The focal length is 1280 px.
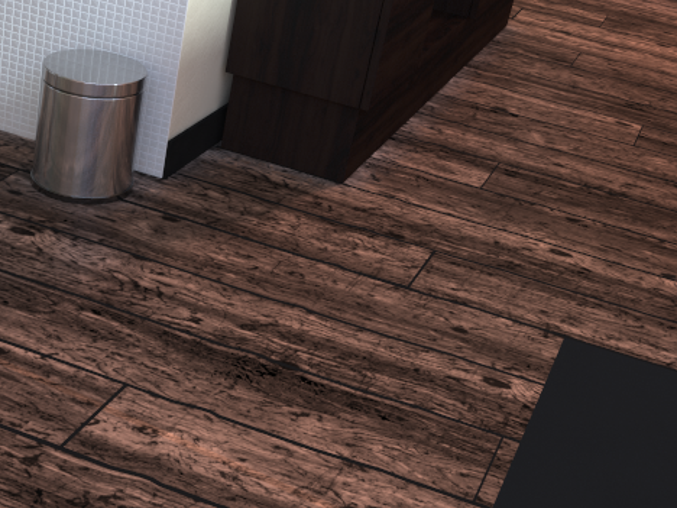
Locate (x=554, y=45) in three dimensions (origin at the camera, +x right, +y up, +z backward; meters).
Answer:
(0.76, 0.73, -4.48)

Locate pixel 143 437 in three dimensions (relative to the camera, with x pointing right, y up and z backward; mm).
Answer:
(-306, -288, -2029)

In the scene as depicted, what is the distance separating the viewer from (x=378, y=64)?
2875 millimetres

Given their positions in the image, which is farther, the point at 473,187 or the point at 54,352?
the point at 473,187

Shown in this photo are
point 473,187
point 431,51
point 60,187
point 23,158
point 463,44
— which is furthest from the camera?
point 463,44

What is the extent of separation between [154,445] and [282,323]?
1.54 feet

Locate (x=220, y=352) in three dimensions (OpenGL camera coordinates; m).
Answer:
(-0.21, -0.17, -2.29)

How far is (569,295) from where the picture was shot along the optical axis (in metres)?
2.72

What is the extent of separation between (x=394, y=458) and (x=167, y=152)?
3.51 feet

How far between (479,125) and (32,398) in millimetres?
1859

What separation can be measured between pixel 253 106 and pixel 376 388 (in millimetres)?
1008

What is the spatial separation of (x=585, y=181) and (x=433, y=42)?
1.90 ft

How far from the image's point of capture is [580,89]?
4.06 metres

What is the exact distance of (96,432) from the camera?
2.02 meters

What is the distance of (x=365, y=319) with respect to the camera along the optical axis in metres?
2.48

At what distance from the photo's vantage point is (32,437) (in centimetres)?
198

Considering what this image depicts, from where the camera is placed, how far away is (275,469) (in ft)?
6.61

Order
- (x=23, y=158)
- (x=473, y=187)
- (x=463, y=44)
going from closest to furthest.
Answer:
(x=23, y=158)
(x=473, y=187)
(x=463, y=44)

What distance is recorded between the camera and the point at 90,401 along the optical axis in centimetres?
209

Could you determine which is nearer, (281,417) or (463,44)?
(281,417)

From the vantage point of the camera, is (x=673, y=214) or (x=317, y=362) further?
(x=673, y=214)

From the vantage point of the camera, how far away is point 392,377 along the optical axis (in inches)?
91.0

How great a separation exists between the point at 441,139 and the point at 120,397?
1.56m
